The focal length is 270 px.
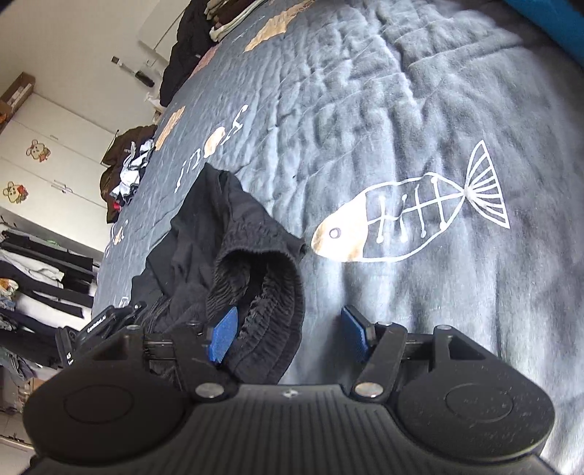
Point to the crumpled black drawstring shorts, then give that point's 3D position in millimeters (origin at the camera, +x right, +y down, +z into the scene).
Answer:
[233, 267], at (-34, 13, 166)

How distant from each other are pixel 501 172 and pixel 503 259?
0.152 ft

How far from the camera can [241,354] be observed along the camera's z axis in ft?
0.553

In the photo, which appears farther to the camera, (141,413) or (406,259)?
(406,259)

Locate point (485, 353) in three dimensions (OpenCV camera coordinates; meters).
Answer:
(0.060, 0.032, 0.061)

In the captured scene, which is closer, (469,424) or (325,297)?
(469,424)

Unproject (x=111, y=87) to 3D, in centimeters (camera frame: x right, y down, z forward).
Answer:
(-147.3, -131.2, 161.1)

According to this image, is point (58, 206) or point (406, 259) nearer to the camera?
point (406, 259)

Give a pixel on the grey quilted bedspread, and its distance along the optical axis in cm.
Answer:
(365, 110), 19.3 cm

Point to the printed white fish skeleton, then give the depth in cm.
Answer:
(412, 219), 14.2 cm

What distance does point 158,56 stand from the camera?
143.1cm

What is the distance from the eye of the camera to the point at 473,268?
0.353 feet

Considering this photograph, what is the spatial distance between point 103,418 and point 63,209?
2.382m

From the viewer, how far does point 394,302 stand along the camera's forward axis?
5.31 inches

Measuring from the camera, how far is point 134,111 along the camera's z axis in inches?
74.39

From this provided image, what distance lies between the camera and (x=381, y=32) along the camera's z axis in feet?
0.663

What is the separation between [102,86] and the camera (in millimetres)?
1571

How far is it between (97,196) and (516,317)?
2520 mm

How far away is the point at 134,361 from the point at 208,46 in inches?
56.61

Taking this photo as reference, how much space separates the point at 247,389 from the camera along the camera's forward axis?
56 mm
